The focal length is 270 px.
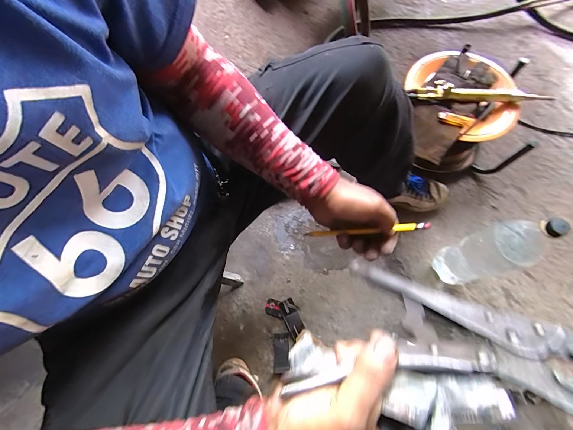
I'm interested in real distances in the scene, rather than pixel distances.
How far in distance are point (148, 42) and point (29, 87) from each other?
0.387 ft

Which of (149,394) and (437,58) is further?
(437,58)

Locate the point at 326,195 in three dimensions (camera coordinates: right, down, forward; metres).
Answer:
(0.049, -0.024, 0.328)

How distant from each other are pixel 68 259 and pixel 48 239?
0.02 meters

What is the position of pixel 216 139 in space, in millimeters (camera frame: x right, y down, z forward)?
(-85, -90, 324)

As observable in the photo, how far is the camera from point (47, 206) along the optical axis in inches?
7.11

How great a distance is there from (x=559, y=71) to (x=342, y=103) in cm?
114.8

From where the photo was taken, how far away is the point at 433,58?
0.74 meters

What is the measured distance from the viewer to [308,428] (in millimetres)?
176

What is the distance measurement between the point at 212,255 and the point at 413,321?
0.24 m

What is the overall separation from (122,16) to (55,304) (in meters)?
0.22

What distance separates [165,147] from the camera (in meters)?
0.27

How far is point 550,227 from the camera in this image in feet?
1.39

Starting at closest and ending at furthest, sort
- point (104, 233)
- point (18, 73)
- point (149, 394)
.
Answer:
point (18, 73)
point (104, 233)
point (149, 394)

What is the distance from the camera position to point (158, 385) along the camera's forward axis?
267mm

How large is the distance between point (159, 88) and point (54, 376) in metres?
0.35

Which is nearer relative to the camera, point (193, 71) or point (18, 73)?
point (18, 73)

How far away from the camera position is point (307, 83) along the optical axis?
36.1 cm

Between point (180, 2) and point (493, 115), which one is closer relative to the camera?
point (180, 2)

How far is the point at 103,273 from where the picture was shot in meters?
0.23

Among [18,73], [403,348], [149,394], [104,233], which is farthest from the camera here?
[149,394]

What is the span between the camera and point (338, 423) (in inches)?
6.75

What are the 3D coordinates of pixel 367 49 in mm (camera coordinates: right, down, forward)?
(108, -220, 358)
